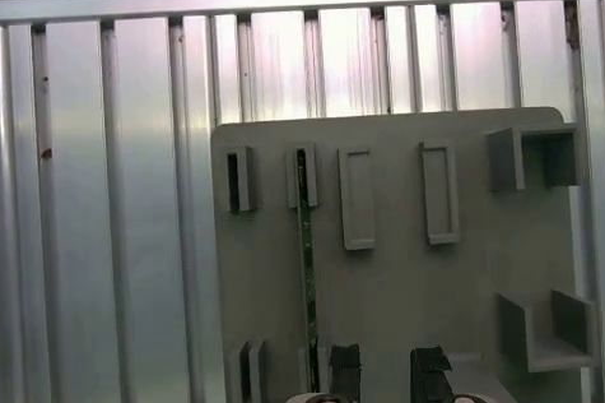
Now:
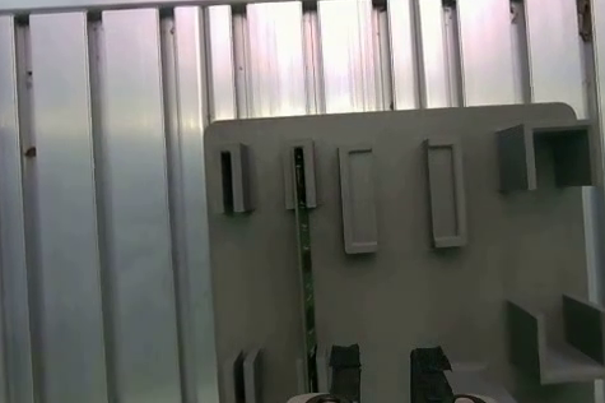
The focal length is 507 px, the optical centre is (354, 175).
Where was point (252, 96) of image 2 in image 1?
[257, 100]
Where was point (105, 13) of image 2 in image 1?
[117, 22]
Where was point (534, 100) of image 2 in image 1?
[524, 104]
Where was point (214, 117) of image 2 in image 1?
[221, 121]
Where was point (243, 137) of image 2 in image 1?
[249, 139]
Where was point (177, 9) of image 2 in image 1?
[185, 18]
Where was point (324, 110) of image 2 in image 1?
[324, 113]
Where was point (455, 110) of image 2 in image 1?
[448, 114]
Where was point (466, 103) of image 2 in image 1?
[460, 107]
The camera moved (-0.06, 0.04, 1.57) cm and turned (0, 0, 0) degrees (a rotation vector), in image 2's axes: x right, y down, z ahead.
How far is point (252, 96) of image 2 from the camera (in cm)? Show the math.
In image 1: (257, 100)
Lens distortion: small
With the camera's turn undone = (257, 100) rotated by (0, 0, 0) degrees = (257, 100)
Parallax in x = 257 - 252 = 5 px, too small to triangulate
Depth ~ 28.1 cm
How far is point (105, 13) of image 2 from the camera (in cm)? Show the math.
In image 1: (117, 22)
Lens distortion: small
With the camera's turn undone = (117, 22) rotated by (0, 0, 0) degrees = (117, 22)
Parallax in x = 117 - 105 = 12 px
Pixels from centre = 117 - 354 = -237 px
Depth = (focal length * move right - pixels from centre * move ahead) / parallax = (507 * (-0.06) - (-237) * 1.57) / 12 = (-30.42 - (-372.09)) / 12 = 341.67 / 12 = 28.5 cm
